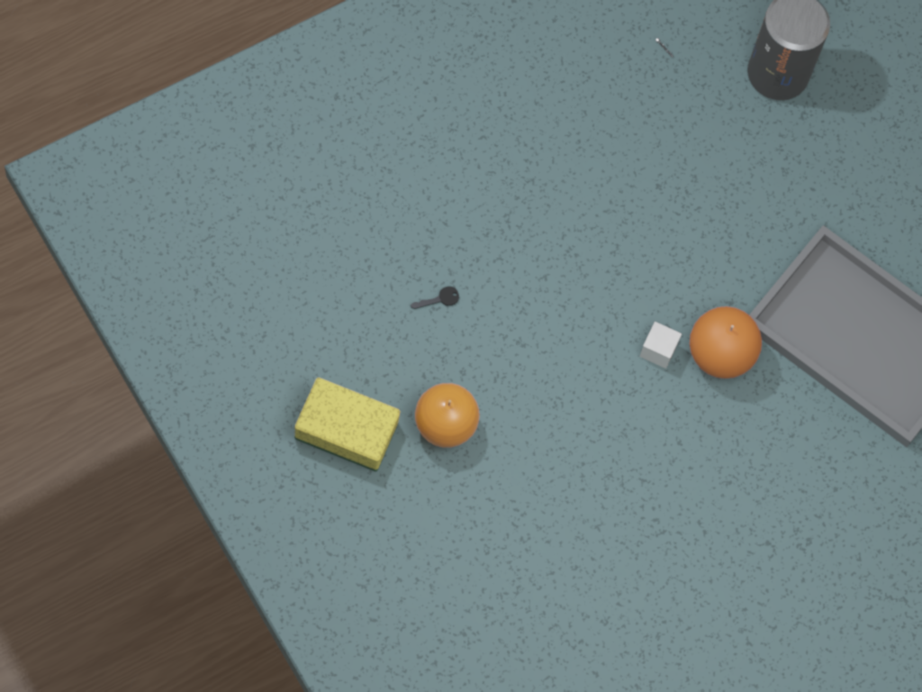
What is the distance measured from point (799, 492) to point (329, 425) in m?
0.470

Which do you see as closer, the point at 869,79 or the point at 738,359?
the point at 738,359

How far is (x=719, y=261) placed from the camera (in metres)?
2.980

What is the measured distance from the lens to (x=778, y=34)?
9.655 ft

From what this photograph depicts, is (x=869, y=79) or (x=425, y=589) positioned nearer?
(x=425, y=589)

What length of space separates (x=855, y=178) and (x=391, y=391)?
53.9 centimetres

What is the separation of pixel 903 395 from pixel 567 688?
0.461m

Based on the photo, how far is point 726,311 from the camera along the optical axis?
9.499 ft

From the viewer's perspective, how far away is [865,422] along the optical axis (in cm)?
292.7

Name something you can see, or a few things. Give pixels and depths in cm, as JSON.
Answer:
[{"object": "sponge", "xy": [347, 424], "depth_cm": 284.9}, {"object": "can", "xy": [788, 48], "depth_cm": 294.3}]

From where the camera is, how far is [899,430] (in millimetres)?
2907

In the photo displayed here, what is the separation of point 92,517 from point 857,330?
1.169 m

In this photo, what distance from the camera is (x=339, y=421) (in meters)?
2.849

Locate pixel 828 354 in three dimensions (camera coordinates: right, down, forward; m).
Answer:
(0.371, 0.009, 2.948)

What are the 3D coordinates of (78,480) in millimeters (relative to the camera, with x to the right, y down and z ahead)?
(-487, 171, 3723)

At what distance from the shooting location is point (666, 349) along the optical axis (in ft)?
9.545

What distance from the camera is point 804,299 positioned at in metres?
2.968
